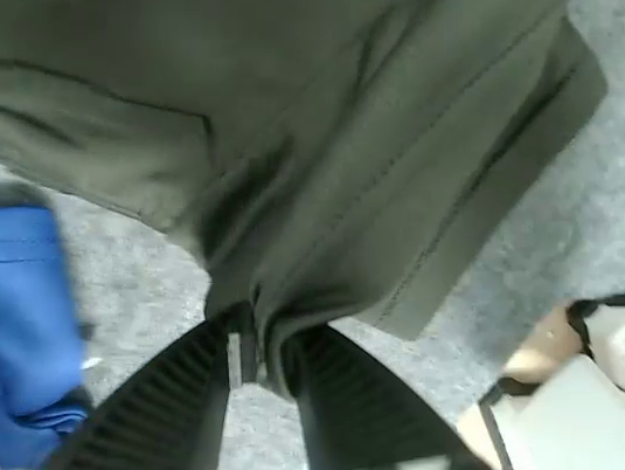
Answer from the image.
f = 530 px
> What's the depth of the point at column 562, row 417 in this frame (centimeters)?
19.8
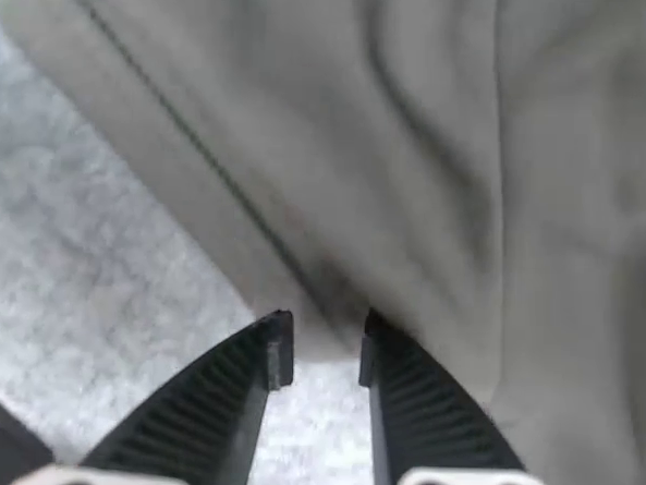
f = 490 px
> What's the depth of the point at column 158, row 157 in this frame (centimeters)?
11.5
